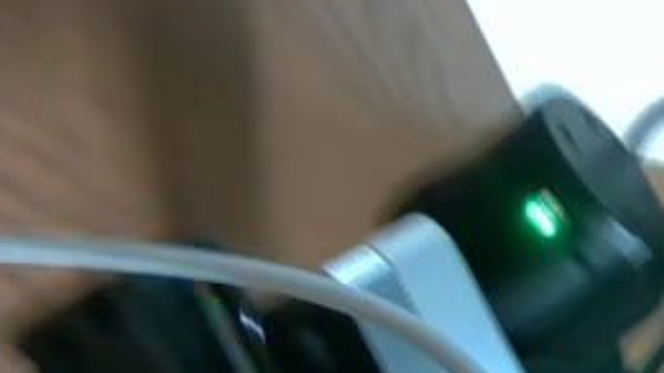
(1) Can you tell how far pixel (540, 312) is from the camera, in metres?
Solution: Approx. 0.211 metres.
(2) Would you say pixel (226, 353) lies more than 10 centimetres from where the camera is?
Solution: Yes.
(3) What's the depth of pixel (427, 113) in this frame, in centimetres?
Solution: Approx. 78.4 centimetres.
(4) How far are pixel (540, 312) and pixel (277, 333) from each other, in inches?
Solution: Approx. 2.8 inches.
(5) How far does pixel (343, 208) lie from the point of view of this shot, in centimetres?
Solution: Approx. 68.0 centimetres.
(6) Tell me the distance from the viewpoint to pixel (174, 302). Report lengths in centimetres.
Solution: Approx. 17.6 centimetres.
